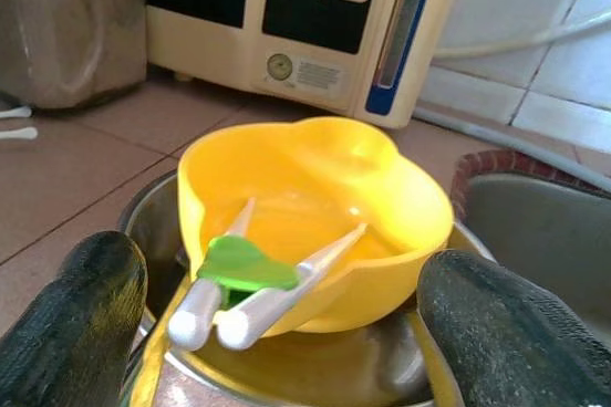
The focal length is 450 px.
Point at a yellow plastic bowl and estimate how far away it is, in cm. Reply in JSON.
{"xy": [321, 175], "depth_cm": 23.2}
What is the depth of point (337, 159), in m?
0.230
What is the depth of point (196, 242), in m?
0.150
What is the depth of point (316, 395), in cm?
14.9
